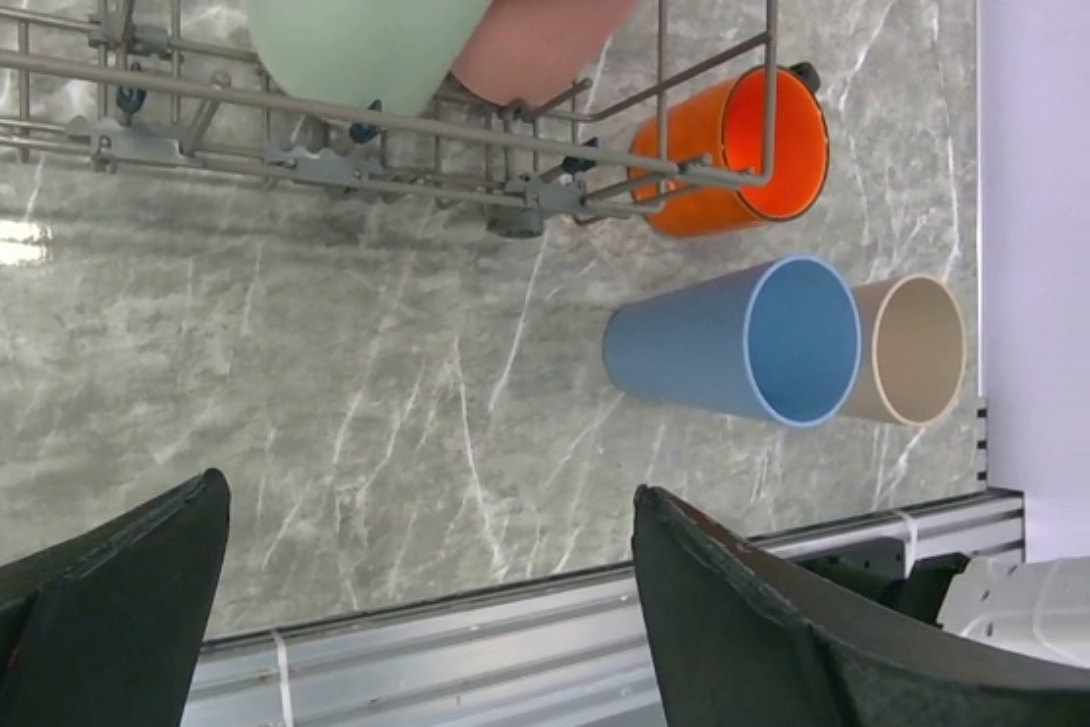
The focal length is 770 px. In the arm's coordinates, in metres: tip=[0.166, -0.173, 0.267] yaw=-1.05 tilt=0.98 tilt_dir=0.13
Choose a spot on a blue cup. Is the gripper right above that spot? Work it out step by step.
Blue cup: at (730, 338)
Spot straight below the gripper: (190, 437)
Gap right in the picture ≈ 0.230 m
Gap up in the picture ≈ 0.051 m
Picture right, in the arm's axes = (cos(yaw), sin(yaw)) = (cos(-1.05), sin(-1.05)) = (0.498, -0.867)
Picture up, in the arm's axes = (-sin(yaw), cos(yaw)) = (0.867, 0.498)
Move = gap right * picture right + gap up * picture up = 0.230 * (0.498, -0.867) + 0.051 * (0.867, 0.498) = (0.159, -0.174) m
Goal = tip + move = (0.166, -0.173) + (0.159, -0.174) = (0.325, -0.347) m
Distance to move = sqrt(0.159^2 + (-0.174)^2) = 0.236 m
Lined up (within 0.02 m)? 0.236 >= 0.02, so no
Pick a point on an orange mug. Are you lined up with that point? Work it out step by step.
Orange mug: at (718, 126)
Spot straight below the gripper: (190, 437)
Gap right in the picture ≈ 0.254 m
Gap up in the picture ≈ 0.169 m
Picture right, in the arm's axes = (cos(yaw), sin(yaw)) = (cos(-1.05), sin(-1.05)) = (0.498, -0.867)
Picture up, in the arm's axes = (-sin(yaw), cos(yaw)) = (0.867, 0.498)
Move = gap right * picture right + gap up * picture up = 0.254 * (0.498, -0.867) + 0.169 * (0.867, 0.498) = (0.273, -0.136) m
Goal = tip + move = (0.166, -0.173) + (0.273, -0.136) = (0.439, -0.309) m
Distance to move = sqrt(0.273^2 + (-0.136)^2) = 0.305 m
Lined up (within 0.02 m)? 0.305 >= 0.02, so no
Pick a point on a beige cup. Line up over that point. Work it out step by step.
Beige cup: at (908, 314)
Spot straight below the gripper: (190, 437)
Gap right in the picture ≈ 0.400 m
Gap up in the picture ≈ 0.076 m
Picture right, in the arm's axes = (cos(yaw), sin(yaw)) = (cos(-1.05), sin(-1.05)) = (0.498, -0.867)
Picture up, in the arm's axes = (-sin(yaw), cos(yaw)) = (0.867, 0.498)
Move = gap right * picture right + gap up * picture up = 0.400 * (0.498, -0.867) + 0.076 * (0.867, 0.498) = (0.265, -0.309) m
Goal = tip + move = (0.166, -0.173) + (0.265, -0.309) = (0.431, -0.482) m
Distance to move = sqrt(0.265^2 + (-0.309)^2) = 0.407 m
Lined up to begin with (within 0.02 m)? 0.407 >= 0.02, so no
